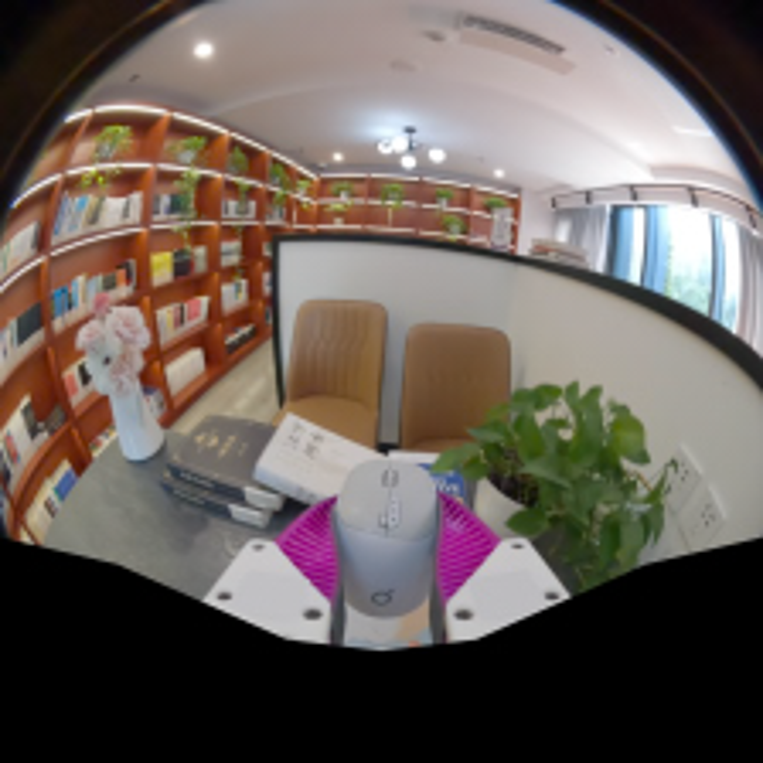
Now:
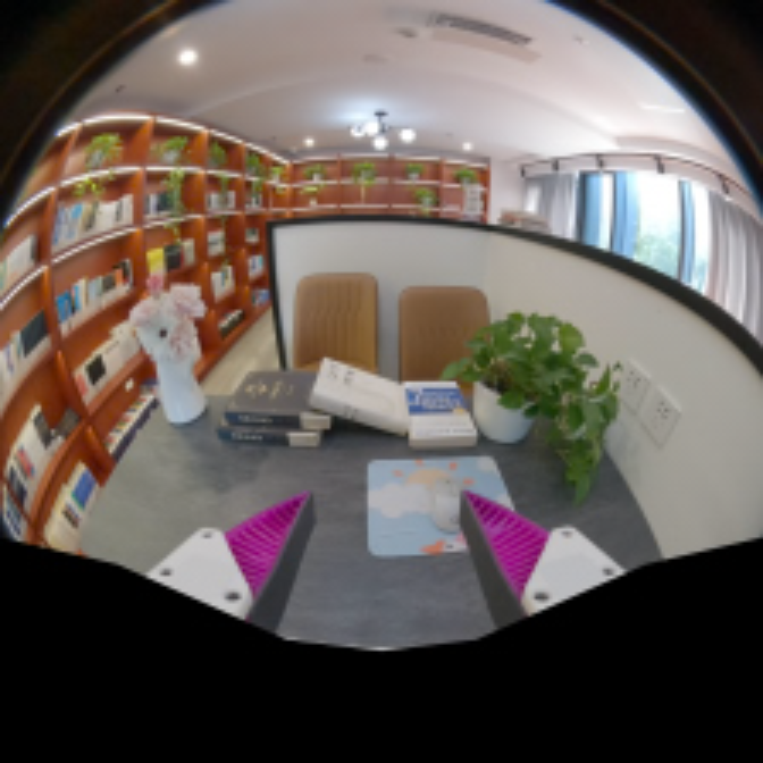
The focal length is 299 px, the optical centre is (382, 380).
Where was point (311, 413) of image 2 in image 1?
[257, 488]
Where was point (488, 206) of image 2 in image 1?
[518, 236]
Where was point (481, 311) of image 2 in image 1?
[503, 357]
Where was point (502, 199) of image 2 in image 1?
[532, 229]
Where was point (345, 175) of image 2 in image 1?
[373, 195]
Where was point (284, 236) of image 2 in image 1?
[290, 254]
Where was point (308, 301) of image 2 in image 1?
[307, 328]
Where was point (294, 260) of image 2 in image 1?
[299, 281]
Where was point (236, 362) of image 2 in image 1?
[240, 381]
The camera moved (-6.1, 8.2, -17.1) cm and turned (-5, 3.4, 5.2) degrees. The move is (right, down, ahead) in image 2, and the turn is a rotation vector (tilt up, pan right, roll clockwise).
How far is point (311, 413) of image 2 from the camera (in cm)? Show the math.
Same point in image 1: (257, 488)
Lens distortion: too large to triangulate
Depth by eye: about 58.4 cm
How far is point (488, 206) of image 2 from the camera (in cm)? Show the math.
Same point in image 1: (518, 236)
Lens distortion: too large to triangulate
Depth by eye: about 379.7 cm
